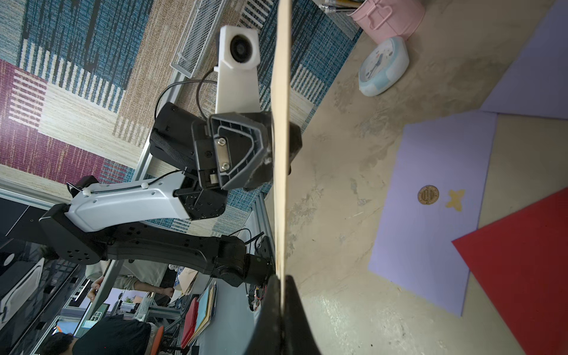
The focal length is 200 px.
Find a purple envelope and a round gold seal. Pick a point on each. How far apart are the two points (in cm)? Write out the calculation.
Purple envelope: at (444, 152), depth ≈ 26.0 cm
Round gold seal: at (429, 194), depth ≈ 25.7 cm
Difference across the image ≈ 5.6 cm
Depth difference = 26.0 - 25.7 = 0.3 cm
Straight-line distance = sqrt(difference across the image^2 + depth difference^2) = sqrt(5.6^2 + 0.3^2) = 5.6 cm
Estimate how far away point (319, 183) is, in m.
0.476
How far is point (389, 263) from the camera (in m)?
0.269
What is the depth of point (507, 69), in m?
0.235
